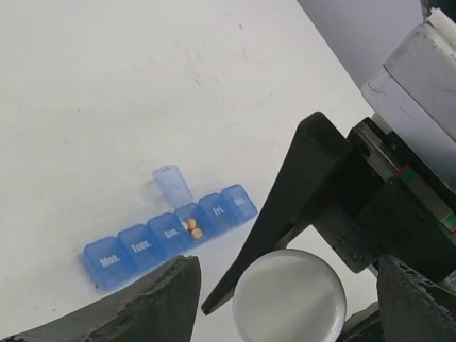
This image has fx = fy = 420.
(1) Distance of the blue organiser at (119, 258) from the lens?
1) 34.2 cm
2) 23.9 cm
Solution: 1) 34.2 cm
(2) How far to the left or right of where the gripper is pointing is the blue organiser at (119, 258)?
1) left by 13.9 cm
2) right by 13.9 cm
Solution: 1) left by 13.9 cm
